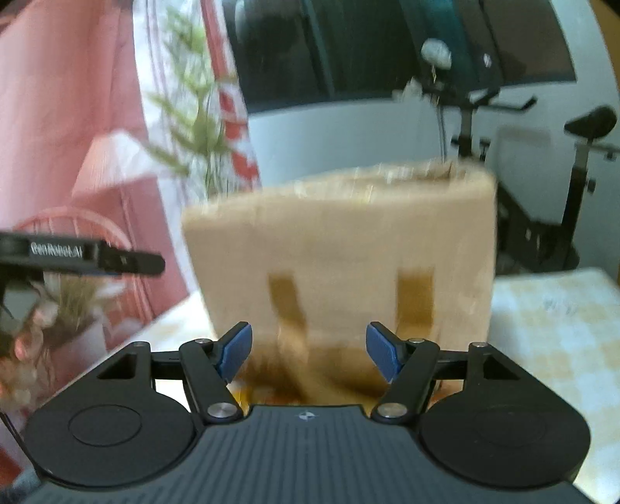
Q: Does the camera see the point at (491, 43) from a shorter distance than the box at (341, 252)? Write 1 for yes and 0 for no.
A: 0
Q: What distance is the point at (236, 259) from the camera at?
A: Estimated at 25.8 cm.
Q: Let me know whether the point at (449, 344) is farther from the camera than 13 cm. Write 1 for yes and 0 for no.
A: 1
